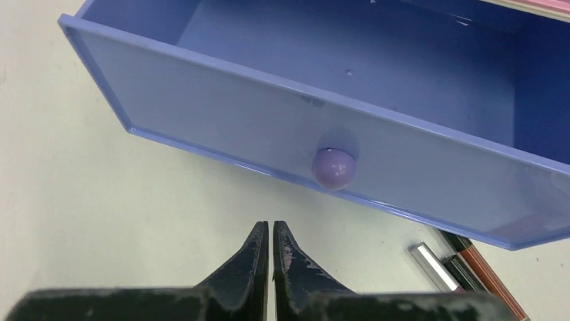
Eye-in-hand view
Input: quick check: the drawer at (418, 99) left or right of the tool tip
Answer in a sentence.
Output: The drawer at (418, 99) lies to the gripper's right.
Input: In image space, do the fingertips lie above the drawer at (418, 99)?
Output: No.
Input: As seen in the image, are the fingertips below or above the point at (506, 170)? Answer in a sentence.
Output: The fingertips appear below the point at (506, 170) in the image.
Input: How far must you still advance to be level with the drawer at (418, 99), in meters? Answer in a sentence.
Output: Ignoring sideways offset, the drawer at (418, 99) is ahead of the fingertips along the approach axis by 0.091 m.
